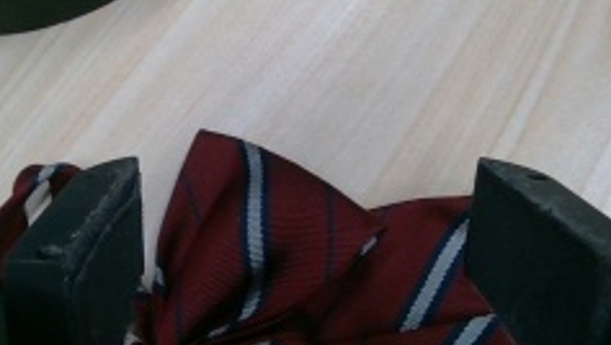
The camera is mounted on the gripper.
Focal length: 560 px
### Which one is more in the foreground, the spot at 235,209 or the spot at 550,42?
The spot at 235,209 is nearer.

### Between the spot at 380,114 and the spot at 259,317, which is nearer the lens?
The spot at 259,317, it seems.

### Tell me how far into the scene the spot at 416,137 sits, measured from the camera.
Depth: 6.2 inches.

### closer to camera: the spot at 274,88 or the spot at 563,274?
The spot at 563,274, by the look of it.

